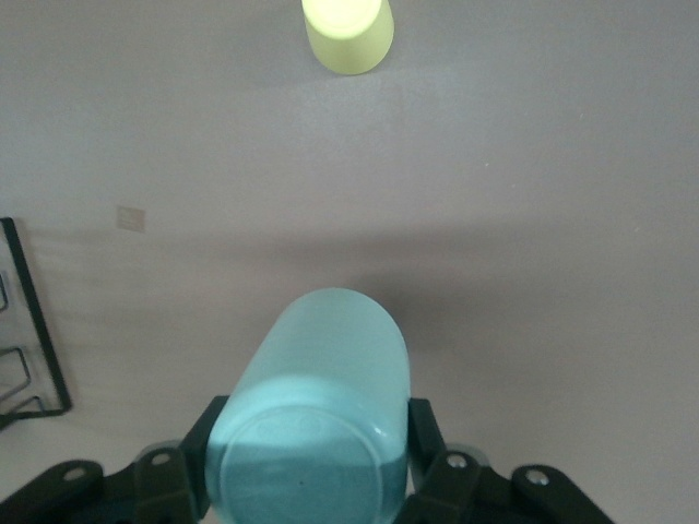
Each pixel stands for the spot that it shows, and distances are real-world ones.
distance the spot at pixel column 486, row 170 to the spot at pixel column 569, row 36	13.0 cm
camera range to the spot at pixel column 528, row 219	40.0 cm
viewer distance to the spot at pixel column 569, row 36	36.1 cm
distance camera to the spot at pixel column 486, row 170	39.2 cm
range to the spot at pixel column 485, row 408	44.8 cm
